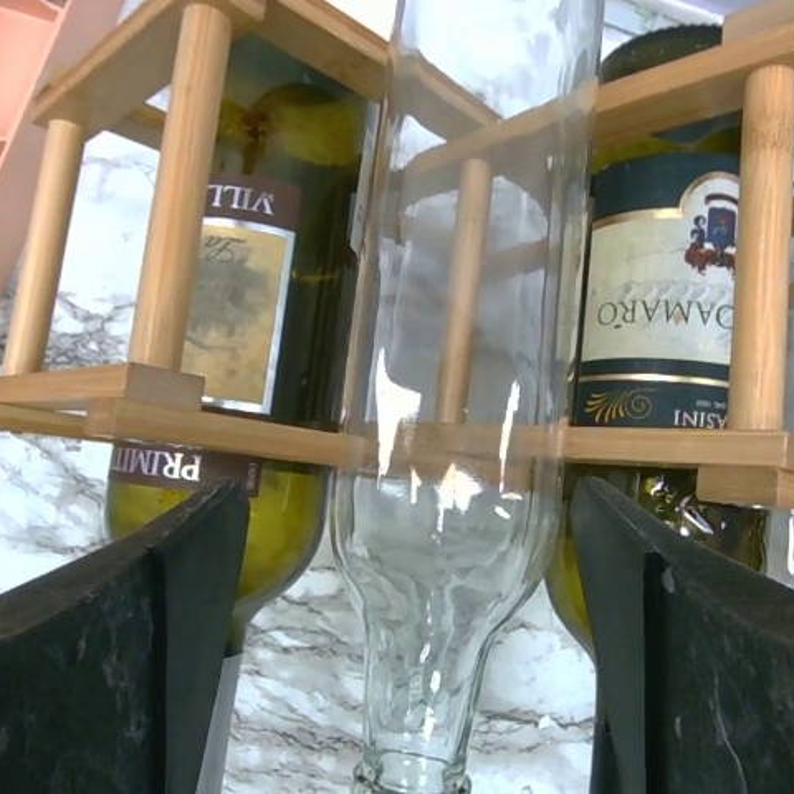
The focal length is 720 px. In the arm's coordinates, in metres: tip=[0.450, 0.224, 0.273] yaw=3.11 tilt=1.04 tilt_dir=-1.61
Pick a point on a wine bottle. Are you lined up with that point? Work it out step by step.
Wine bottle: at (477, 199)
Going straight down, the gripper lands at: (416, 498)
Error right in the image ≈ 0.017 m
Error up in the image ≈ 0.078 m
Image right, in the arm's axes = (cos(yaw), sin(yaw)) = (cos(3.11), sin(3.11)) = (-1.000, 0.032)
Image up, in the arm's axes = (-sin(yaw), cos(yaw)) = (-0.032, -1.000)
Move = error right * image right + error up * image up = 0.017 * (-1.000, 0.032) + 0.078 * (-0.032, -1.000) = (-0.019, -0.077) m
Target = tip + move = (0.450, 0.224) + (-0.019, -0.077) = (0.431, 0.147) m
Length of the move = sqrt((-0.019)^2 + (-0.077)^2) = 0.079 m
Lined up (within 0.02 m)? 0.079 >= 0.02, so no
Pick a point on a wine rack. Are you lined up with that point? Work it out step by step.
Wine rack: at (761, 248)
Going straight down, the gripper lands at: (416, 498)
Error right in the image ≈ 0.086 m
Error up in the image ≈ 0.060 m
Image right, in the arm's axes = (cos(yaw), sin(yaw)) = (cos(3.11), sin(3.11)) = (-1.000, 0.032)
Image up, in the arm's axes = (-sin(yaw), cos(yaw)) = (-0.032, -1.000)
Move = error right * image right + error up * image up = 0.086 * (-1.000, 0.032) + 0.060 * (-0.032, -1.000) = (-0.088, -0.057) m
Target = tip + move = (0.450, 0.224) + (-0.088, -0.057) = (0.362, 0.167) m
Length of the move = sqrt((-0.088)^2 + (-0.057)^2) = 0.105 m
Lined up (within 0.02 m)? 0.105 >= 0.02, so no
